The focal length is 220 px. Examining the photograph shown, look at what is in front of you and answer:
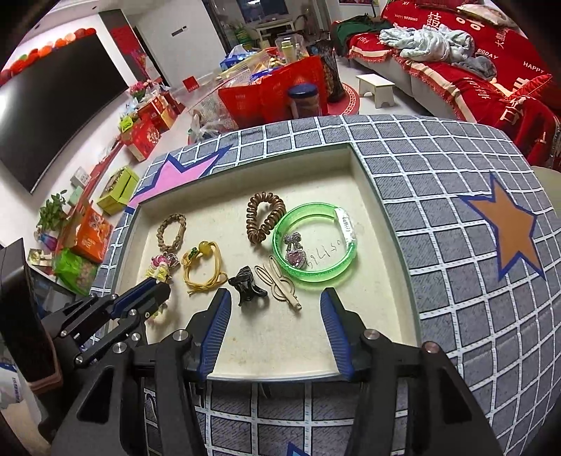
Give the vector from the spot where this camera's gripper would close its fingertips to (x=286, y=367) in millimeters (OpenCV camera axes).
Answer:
(8, 62, 16)

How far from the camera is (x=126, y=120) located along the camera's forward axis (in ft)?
5.735

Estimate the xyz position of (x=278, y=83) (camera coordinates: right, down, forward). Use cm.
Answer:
(1.2, -45.7, 51.2)

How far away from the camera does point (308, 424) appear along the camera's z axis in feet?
0.386

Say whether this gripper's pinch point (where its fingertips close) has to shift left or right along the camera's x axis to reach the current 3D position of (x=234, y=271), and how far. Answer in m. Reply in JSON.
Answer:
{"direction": "left", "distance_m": 0.039}

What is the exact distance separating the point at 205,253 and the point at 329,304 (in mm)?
151

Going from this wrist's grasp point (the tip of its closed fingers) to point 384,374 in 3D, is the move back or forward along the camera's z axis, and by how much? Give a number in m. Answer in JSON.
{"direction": "back", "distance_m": 0.075}

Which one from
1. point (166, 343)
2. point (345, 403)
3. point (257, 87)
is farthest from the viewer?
point (257, 87)

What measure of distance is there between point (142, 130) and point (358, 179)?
228.1cm

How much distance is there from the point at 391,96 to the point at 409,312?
64.79 inches

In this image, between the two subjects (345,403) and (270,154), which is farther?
(270,154)

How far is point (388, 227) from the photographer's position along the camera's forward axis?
15.1cm

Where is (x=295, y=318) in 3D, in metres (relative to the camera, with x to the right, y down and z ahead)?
(0.017, 0.063, 0.164)

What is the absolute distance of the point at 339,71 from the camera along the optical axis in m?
1.755

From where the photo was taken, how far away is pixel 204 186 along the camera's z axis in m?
0.245

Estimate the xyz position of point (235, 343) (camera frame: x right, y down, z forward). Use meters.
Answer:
(-0.033, 0.087, 0.165)

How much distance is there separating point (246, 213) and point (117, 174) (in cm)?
182.6

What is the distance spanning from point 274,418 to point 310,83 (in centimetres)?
76.3

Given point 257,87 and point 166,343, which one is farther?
point 257,87

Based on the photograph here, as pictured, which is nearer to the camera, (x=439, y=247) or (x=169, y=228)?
(x=439, y=247)

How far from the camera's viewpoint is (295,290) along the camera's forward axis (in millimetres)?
176

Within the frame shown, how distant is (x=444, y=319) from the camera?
5.00 inches

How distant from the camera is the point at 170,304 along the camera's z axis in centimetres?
20.0

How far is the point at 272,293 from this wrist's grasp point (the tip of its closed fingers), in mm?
49

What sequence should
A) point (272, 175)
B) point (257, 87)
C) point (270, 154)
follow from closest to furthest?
point (272, 175)
point (270, 154)
point (257, 87)

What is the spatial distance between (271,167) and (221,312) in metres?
0.174

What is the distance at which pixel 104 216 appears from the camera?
1369 millimetres
